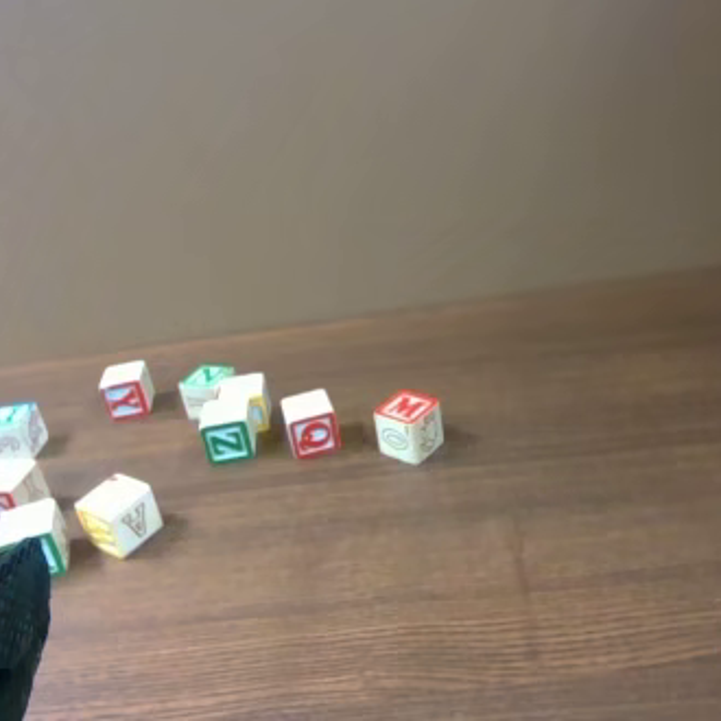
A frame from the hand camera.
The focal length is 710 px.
<question>Are both of these false from the camera's view: 'the bee-and-Y cube @ (x=12, y=483) is left of the gripper' and 'the gripper is right of the bee-and-Y cube @ (x=12, y=483)'?</question>
<answer>no</answer>
<question>To set a cup down as far from the animal cube @ (x=119, y=512) as possible, which side of the image should it go on, left or right?</question>
<answer>right</answer>
<question>If the picture stays fixed, which way must the frame move to put the animal cube @ (x=119, y=512) in the centre, right or left?</question>
<answer>left</answer>
